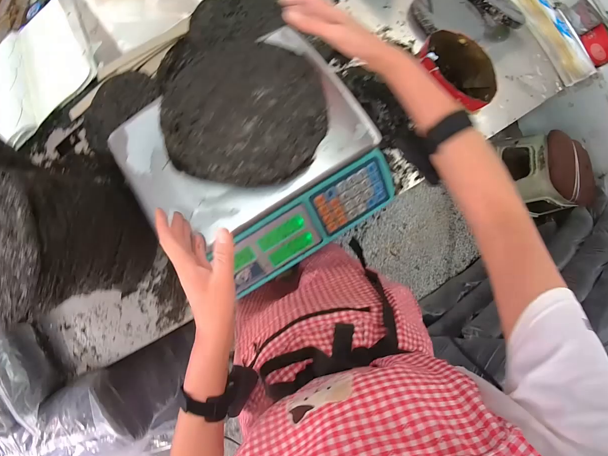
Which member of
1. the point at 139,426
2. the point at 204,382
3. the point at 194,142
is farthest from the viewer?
the point at 139,426

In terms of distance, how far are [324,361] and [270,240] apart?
0.189 m

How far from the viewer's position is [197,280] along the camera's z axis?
29.4 cm

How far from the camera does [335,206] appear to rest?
44.5 centimetres

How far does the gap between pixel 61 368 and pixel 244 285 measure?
2.095 ft

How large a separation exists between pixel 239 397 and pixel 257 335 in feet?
0.405

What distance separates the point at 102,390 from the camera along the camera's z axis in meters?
0.529

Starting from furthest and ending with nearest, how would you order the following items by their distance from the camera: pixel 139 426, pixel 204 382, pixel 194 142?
pixel 139 426, pixel 194 142, pixel 204 382

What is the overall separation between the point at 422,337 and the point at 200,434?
1.036 feet

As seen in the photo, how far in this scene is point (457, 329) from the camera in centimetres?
97.8

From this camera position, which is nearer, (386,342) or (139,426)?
(386,342)

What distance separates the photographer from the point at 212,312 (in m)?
0.291

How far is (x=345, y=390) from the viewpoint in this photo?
0.732ft

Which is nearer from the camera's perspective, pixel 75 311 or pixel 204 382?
pixel 204 382

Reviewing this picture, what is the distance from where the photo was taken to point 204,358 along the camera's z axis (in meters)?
0.288

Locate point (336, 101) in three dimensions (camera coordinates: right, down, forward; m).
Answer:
(0.049, -0.178, 0.408)

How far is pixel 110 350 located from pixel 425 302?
4.129 feet

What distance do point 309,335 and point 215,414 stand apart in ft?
0.493

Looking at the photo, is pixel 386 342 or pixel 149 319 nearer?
pixel 386 342

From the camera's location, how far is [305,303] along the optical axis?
0.455m

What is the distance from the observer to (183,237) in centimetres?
35.7

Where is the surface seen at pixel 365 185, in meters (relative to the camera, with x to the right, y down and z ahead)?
(0.092, -0.063, 0.447)

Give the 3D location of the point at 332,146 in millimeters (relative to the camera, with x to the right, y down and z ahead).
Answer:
(39, -109, 404)
